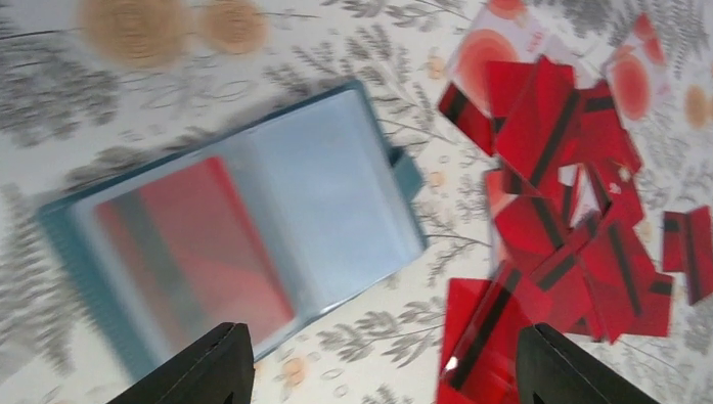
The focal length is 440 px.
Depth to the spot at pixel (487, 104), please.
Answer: 28 centimetres
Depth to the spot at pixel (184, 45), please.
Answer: 20 centimetres
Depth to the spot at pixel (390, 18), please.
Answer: 25 centimetres
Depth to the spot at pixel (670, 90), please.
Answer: 38 centimetres
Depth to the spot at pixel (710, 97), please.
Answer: 41 centimetres
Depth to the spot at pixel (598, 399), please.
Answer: 6 centimetres
